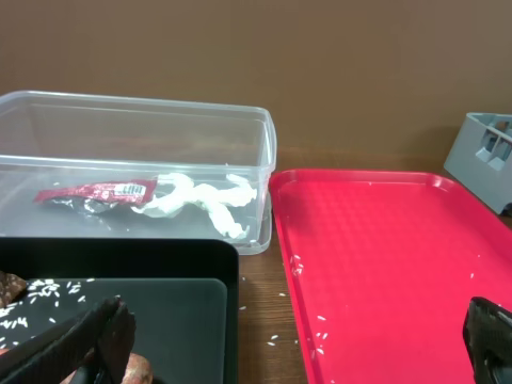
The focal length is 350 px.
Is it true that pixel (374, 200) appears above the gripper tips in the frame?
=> Yes
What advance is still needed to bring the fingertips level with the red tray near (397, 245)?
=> 0.267 m
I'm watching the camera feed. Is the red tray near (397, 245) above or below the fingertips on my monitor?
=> Above
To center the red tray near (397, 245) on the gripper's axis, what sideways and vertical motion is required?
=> Right by 0.115 m, down by 0.162 m
